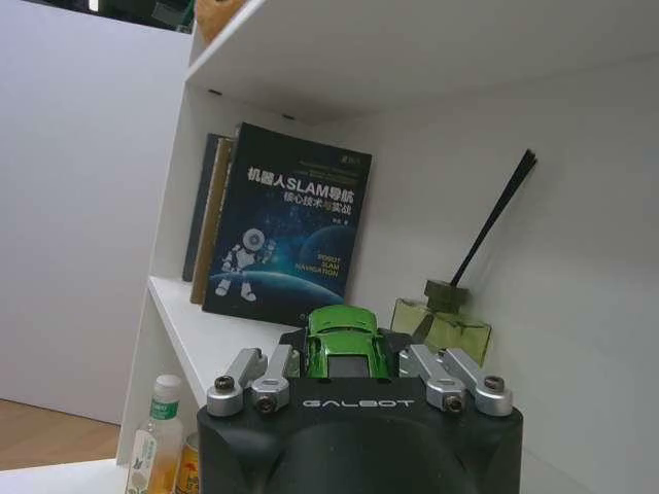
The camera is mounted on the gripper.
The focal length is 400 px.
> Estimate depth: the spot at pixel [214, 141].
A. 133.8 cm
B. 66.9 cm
B.
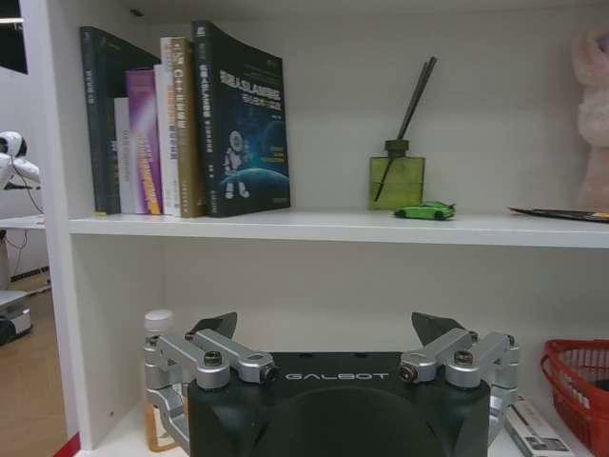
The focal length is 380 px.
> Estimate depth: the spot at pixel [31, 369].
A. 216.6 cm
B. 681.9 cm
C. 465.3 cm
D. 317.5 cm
A.
